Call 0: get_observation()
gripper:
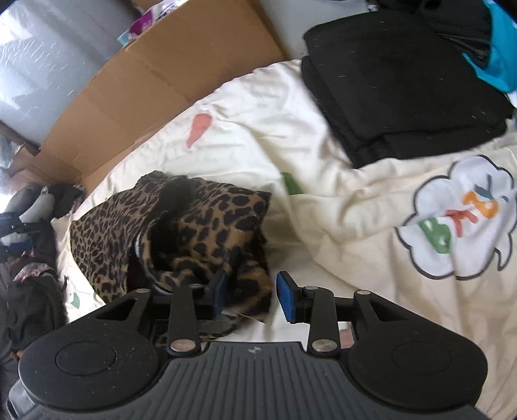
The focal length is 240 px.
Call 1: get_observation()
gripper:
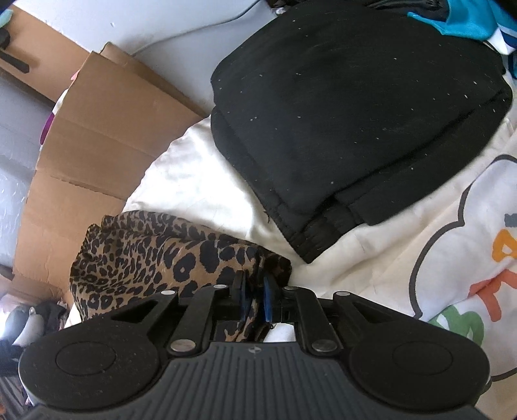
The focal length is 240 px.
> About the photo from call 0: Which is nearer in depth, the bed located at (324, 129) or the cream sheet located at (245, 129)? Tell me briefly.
The bed is nearer the lens.
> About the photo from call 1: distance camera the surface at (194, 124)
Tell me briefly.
Around 32.6 centimeters.
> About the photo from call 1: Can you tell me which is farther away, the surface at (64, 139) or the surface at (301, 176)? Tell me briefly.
That's the surface at (64, 139).
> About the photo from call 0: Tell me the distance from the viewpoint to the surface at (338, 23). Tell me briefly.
29.6 centimeters.
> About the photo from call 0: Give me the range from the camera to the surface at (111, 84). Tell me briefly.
Maybe 38.7 centimeters.
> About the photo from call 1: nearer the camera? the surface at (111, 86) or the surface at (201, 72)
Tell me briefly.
Pretty sure it's the surface at (111, 86).
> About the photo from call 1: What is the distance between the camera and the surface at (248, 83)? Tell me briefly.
Estimated at 21.6 centimeters.
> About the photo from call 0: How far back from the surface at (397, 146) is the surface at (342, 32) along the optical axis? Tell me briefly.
Approximately 6.4 centimeters.
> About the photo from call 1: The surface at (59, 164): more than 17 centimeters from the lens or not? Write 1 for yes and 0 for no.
1
